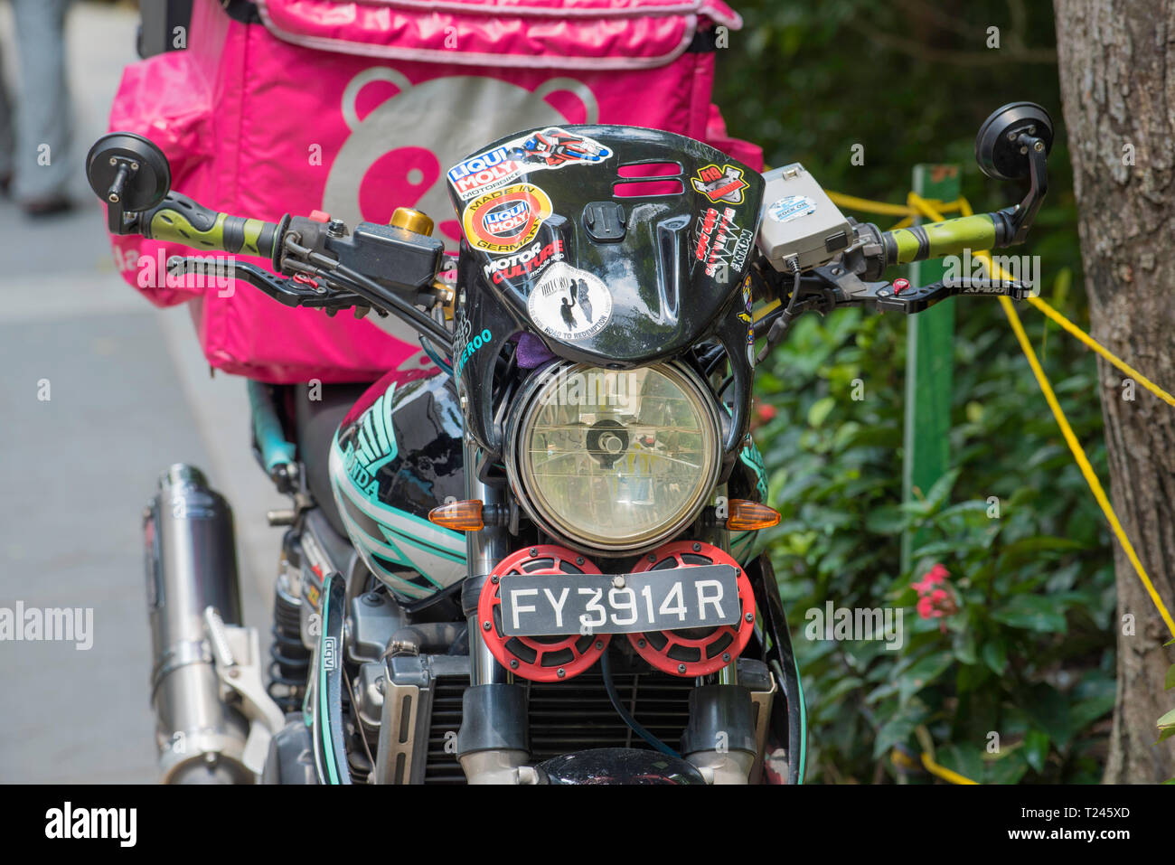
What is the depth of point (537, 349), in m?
3.184
